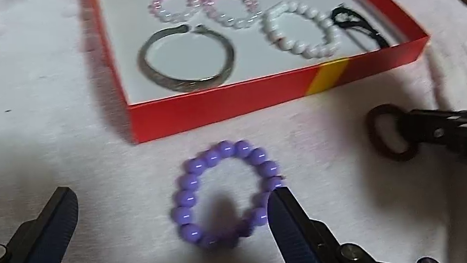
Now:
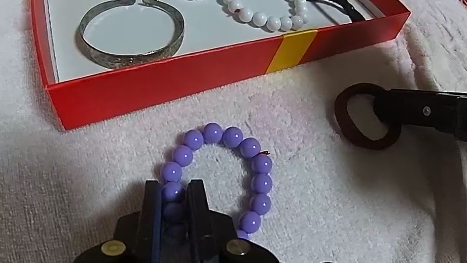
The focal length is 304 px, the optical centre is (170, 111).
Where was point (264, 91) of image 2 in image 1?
[304, 111]
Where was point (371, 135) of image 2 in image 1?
[395, 149]
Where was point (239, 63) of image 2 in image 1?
[284, 87]
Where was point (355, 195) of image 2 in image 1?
[380, 200]
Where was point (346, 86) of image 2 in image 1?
[373, 106]
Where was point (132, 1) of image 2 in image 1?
[186, 29]
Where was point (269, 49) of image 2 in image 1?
[308, 75]
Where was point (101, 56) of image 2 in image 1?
[165, 79]
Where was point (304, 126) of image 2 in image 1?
[337, 142]
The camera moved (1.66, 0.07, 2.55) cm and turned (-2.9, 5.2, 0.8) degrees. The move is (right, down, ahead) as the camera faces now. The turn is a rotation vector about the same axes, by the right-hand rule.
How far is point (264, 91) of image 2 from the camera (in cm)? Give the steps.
Match in image 1: (304, 111)
Lens distortion: too large to triangulate
Depth ≈ 16.0 cm
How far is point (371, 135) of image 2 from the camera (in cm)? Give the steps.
Match in image 1: (395, 149)
Lens distortion: too large to triangulate
Depth ≈ 14.5 cm
